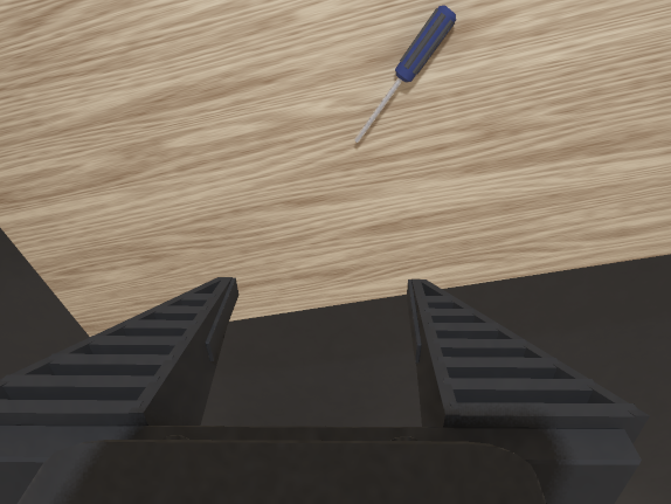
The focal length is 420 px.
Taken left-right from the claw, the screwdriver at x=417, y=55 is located 5.2 centimeters to the right.
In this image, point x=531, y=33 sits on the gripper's right.
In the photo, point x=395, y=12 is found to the right of the gripper.
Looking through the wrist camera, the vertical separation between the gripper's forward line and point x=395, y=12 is 4.4 centimeters up.
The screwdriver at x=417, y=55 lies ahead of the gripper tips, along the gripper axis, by 24.8 centimeters.
